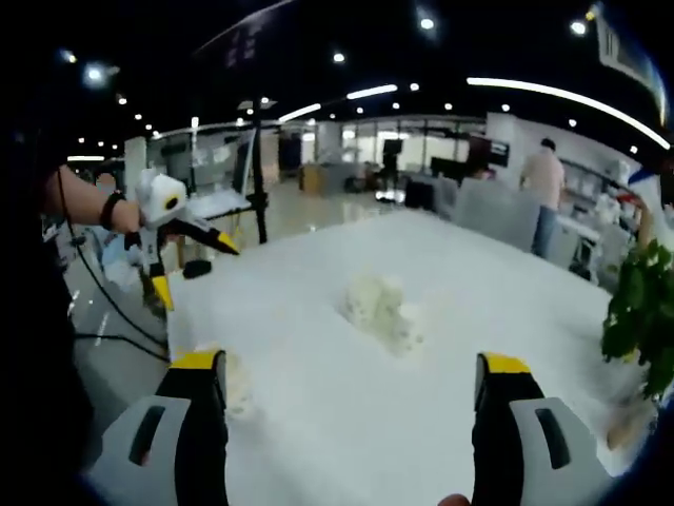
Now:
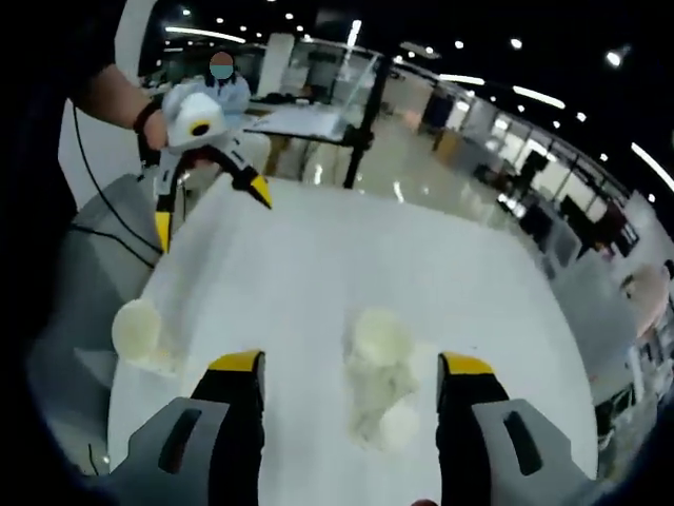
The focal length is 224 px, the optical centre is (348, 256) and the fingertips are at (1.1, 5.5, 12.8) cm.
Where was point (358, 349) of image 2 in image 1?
[357, 300]
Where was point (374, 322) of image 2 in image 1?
[358, 279]
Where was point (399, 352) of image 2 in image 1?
[379, 286]
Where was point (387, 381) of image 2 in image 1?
[384, 309]
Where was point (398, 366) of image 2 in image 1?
[384, 295]
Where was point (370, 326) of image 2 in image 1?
[357, 283]
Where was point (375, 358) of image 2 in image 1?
[369, 300]
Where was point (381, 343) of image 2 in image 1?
[368, 287]
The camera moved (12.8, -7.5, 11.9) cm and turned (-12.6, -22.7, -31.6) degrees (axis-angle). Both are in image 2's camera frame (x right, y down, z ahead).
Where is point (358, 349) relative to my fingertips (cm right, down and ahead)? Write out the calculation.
Same point in image 1: (357, 300)
Lens distortion: small
Without the rotation = (357, 300) rotated by (12.6, 22.7, 31.6) degrees = (433, 277)
Parallax in x = 433 - 358 = 75 px
Pixels from centre = 433 - 348 = 85 px
Depth = (focal length · move right - pixels from centre · move ahead) / parallax = (224 · 12.8 - 85 · 11.9) / 75 = (2867.2 - 1011.5) / 75 = 1855.7 / 75 = 24.7 cm
Right of the camera ≈ 1.1 cm
Down from the camera ≈ 10.9 cm
From the fingertips = (right, down, depth) - fingertips = (1.1, 10.9, 24.7) - (1.1, 5.5, 12.8) = (0.0, 5.4, 11.9) cm
Between the fingers? no
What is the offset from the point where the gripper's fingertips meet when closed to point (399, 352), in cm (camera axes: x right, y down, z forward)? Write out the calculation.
Same point in image 1: (379, 286)
Lens distortion: too large to triangulate
Depth by eye ≈ 23.9 cm
Right of the camera ≈ 5.9 cm
Down from the camera ≈ 11.1 cm
From the fingertips = (right, down, depth) - fingertips = (5.9, 11.1, 23.9) - (1.1, 5.5, 12.8) = (4.8, 5.6, 11.1) cm
Between the fingers? no
